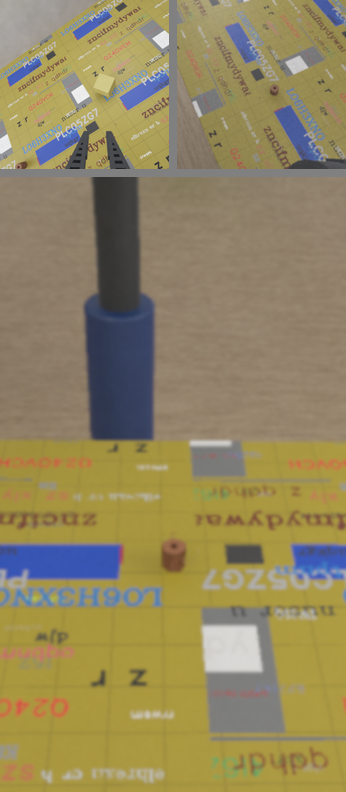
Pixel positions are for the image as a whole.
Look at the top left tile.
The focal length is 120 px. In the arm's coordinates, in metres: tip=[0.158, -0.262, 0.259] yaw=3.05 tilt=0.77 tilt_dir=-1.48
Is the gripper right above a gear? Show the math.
Gear: pixel (21, 166)
Where the gripper would land if lowered straight down: (110, 131)
Offset right in the picture ≈ -0.237 m
Offset up in the picture ≈ -0.093 m
Picture right, in the arm's axes = (cos(yaw), sin(yaw)) = (cos(3.05), sin(3.05)) = (-0.996, 0.091)
Picture up, in the arm's axes = (-sin(yaw), cos(yaw)) = (-0.091, -0.996)
Move = offset right × picture right + offset up × picture up = -0.237 × (-0.996, 0.091) + (-0.093) × (-0.091, -0.996) = (0.245, 0.071) m
Target = tip + move = (0.158, -0.262) + (0.245, 0.071) = (0.403, -0.191) m
Length of the move = √(0.245² + 0.071²) = 0.255 m
Lined up (within 0.02 m)? 0.255 ≥ 0.02, so no
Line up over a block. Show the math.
Block: pixel (104, 84)
Where the gripper would land if lowered straight down: (110, 131)
Offset right in the picture ≈ -0.008 m
Offset up in the picture ≈ 0.114 m
Picture right, in the arm's axes = (cos(yaw), sin(yaw)) = (cos(3.05), sin(3.05)) = (-0.996, 0.091)
Picture up, in the arm's axes = (-sin(yaw), cos(yaw)) = (-0.091, -0.996)
Move = offset right × picture right + offset up × picture up = -0.008 × (-0.996, 0.091) + 0.114 × (-0.091, -0.996) = (-0.002, -0.114) m
Target = tip + move = (0.158, -0.262) + (-0.002, -0.114) = (0.156, -0.376) m
Length of the move = √((-0.002)² + (-0.114)²) = 0.114 m
Lined up before moving (within 0.02 m)? 0.114 ≥ 0.02, so no
